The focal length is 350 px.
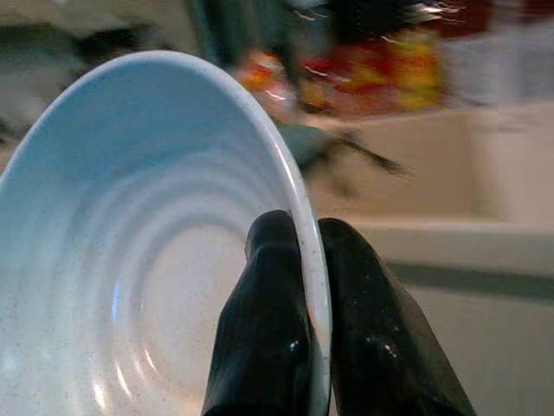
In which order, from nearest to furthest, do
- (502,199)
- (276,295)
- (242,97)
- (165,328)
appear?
(276,295) < (242,97) < (165,328) < (502,199)

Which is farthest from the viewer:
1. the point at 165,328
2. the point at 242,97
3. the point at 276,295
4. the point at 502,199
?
the point at 502,199

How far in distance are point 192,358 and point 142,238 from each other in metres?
0.05

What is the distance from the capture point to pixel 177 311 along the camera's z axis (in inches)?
5.37

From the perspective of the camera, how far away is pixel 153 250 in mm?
148

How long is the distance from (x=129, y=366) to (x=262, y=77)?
0.62 meters

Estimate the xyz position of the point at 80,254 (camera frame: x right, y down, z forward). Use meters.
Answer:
(-0.087, 0.022, 0.154)

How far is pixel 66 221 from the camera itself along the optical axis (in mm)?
152

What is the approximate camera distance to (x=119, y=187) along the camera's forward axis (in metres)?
0.15

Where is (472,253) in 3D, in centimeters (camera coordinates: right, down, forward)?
(13.5, 3.4, 24.1)

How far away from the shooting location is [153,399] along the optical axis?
0.13 metres

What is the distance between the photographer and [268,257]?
0.224 ft

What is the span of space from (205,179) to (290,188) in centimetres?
6.8

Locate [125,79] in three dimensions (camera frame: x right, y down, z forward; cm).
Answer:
(-4.9, -4.1, 11.4)

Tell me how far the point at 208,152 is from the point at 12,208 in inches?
3.37

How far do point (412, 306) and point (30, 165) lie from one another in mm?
146

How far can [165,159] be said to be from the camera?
0.14 meters

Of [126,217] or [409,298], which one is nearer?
[409,298]

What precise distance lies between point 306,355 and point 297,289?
1.1 cm

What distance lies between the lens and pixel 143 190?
0.484ft

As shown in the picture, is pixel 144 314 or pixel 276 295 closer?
pixel 276 295

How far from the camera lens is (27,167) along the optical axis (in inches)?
5.39

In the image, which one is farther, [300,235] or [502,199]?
[502,199]
